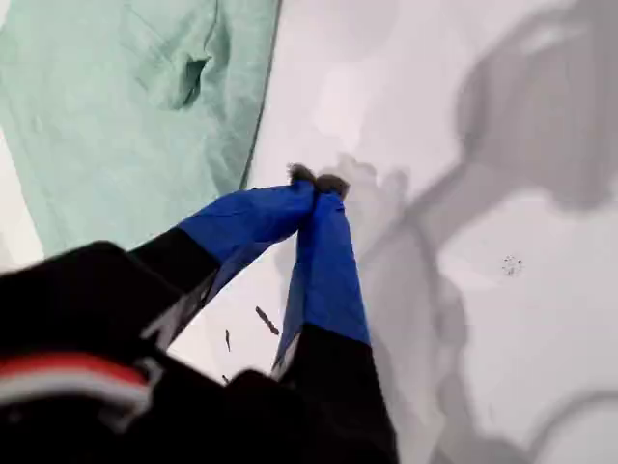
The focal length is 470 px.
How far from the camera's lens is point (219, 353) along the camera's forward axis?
264mm

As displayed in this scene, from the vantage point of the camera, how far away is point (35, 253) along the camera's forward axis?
37.4cm

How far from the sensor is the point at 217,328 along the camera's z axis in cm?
26.4

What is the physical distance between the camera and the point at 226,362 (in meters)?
0.26
